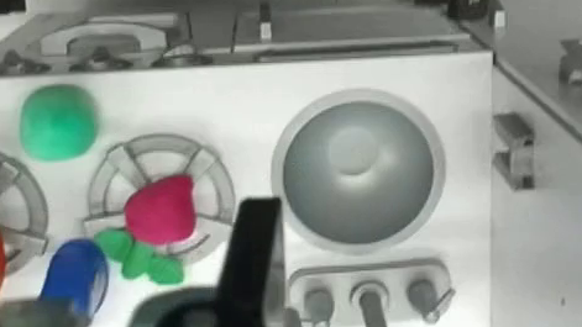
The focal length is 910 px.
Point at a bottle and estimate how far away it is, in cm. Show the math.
Location: (77, 274)
Opposite edges: (50, 261), (106, 288)
Size in pixels = √((106 - 50)² + (288 - 261)²) = 62 px
Real size ≈ 5.4 cm
Distance from the camera = focal length × real size / size in pixels = 910 × 5.4 / 62 = 79.3 cm
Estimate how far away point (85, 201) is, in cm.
82.6
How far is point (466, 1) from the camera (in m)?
0.446
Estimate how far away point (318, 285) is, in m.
0.869
